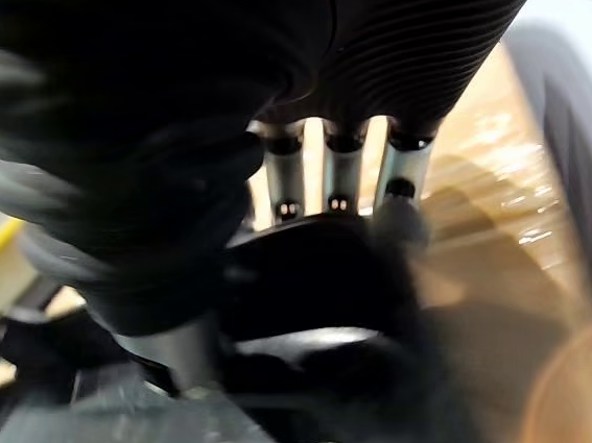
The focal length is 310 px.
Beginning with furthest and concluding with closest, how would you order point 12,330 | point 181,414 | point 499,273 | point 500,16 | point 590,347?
point 12,330 → point 499,273 → point 181,414 → point 590,347 → point 500,16

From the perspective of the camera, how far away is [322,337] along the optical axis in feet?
0.488

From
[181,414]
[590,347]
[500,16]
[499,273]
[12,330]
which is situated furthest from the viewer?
[12,330]

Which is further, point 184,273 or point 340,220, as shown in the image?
point 340,220

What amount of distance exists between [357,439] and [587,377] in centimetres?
8.5

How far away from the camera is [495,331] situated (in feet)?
0.553

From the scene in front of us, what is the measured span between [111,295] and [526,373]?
0.195 meters

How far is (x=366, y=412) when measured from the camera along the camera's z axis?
0.460ft

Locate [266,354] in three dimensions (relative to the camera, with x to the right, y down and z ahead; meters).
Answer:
(-0.014, 0.062, 0.141)

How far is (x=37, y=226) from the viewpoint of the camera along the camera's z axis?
6.9cm

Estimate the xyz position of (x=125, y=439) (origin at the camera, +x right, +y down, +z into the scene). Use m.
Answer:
(-0.094, 0.120, 0.164)

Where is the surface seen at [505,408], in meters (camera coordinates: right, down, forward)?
(0.110, 0.098, 0.158)

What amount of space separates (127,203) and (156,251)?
1.7 cm

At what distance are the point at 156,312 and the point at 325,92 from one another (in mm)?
67

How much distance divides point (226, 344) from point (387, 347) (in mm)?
70

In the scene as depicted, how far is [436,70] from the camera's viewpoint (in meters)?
0.067

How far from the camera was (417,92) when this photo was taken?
0.074 metres

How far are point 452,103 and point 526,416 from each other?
0.158 metres

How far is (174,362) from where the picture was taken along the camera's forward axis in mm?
89

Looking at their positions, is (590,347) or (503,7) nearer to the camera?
(503,7)

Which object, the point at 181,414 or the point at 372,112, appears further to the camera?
the point at 181,414

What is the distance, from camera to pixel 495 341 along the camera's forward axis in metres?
0.167

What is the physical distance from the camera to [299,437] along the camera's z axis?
146mm
